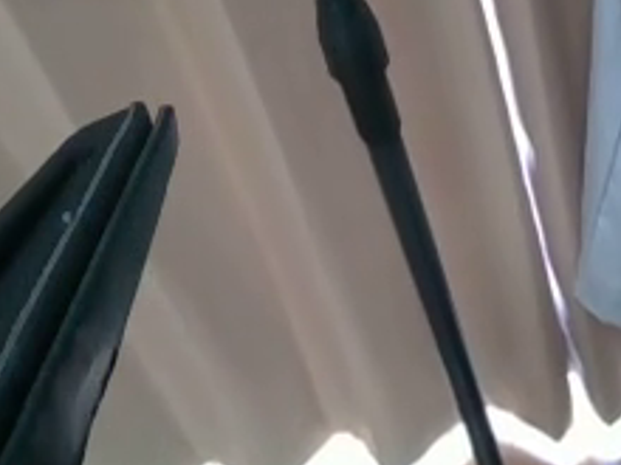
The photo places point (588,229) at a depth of 86.2 centimetres.
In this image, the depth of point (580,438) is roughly 119.6 centimetres.
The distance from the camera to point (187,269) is 104.6 centimetres.
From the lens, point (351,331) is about 107.2 centimetres away.
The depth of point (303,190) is 92.5 centimetres.
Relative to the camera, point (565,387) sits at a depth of 116.4 centimetres.
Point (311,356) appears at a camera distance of 116.7 centimetres.
